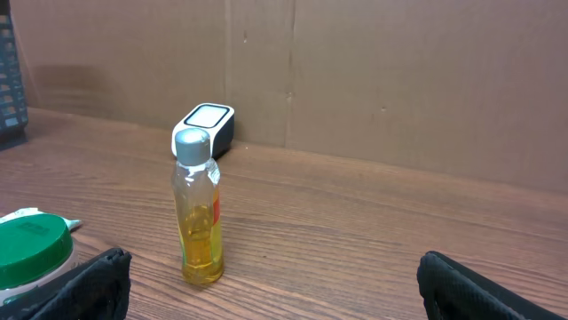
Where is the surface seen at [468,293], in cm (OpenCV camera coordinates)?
(4.7, 3.4, 7.1)

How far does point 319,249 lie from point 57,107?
2.849ft

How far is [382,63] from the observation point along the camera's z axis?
54.0 cm

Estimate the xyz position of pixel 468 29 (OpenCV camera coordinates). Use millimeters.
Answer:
(317, -219, 484)

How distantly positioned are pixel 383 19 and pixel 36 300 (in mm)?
580

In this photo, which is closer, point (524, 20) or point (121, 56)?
point (524, 20)

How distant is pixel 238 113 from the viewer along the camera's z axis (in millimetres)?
663

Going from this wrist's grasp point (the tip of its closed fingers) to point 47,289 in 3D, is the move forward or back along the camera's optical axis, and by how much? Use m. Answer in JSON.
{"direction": "back", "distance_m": 0.029}

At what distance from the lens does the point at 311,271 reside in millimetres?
334

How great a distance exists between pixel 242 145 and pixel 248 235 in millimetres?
307

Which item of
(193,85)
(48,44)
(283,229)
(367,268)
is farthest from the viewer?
(48,44)

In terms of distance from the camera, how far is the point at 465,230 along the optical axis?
41.9 cm

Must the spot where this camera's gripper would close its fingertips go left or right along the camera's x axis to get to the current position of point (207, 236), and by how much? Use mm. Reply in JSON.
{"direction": "left", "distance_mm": 74}

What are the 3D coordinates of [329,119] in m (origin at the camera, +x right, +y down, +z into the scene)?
(0.102, -0.083, 0.609)

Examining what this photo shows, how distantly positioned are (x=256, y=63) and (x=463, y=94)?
1.321 feet

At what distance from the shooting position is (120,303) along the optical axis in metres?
0.09

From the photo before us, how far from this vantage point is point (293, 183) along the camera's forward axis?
0.51 m

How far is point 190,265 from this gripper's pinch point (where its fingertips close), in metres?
0.23

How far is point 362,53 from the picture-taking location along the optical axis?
54.2 centimetres

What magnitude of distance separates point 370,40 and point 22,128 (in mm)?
728

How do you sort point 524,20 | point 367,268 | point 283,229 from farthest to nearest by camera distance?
point 524,20
point 283,229
point 367,268

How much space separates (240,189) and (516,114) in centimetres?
50.9

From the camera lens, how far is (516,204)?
1.616 ft

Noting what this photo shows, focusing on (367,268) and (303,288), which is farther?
(367,268)

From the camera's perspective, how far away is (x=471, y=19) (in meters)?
0.48

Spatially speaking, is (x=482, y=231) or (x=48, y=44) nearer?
(x=482, y=231)

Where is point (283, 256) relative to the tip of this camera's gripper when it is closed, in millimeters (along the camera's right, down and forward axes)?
(3, 85, 259)
